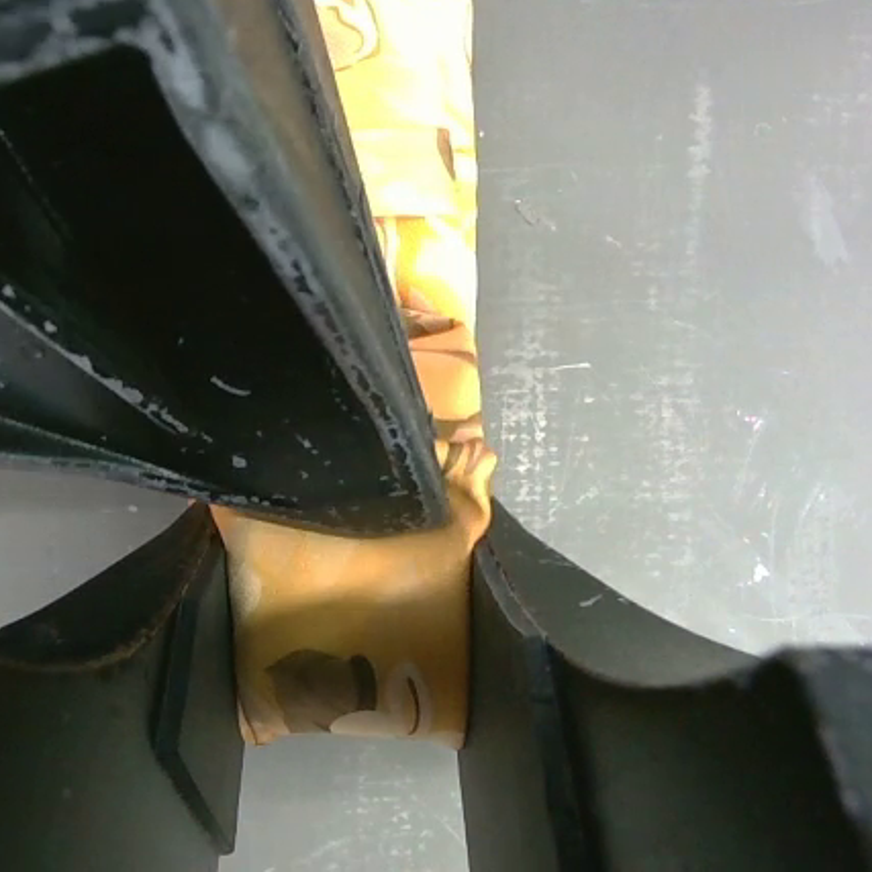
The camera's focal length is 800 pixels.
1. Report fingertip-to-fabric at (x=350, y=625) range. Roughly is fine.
The fabric is 4 cm away.
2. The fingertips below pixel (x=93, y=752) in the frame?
No.
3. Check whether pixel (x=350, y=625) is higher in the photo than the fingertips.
No.
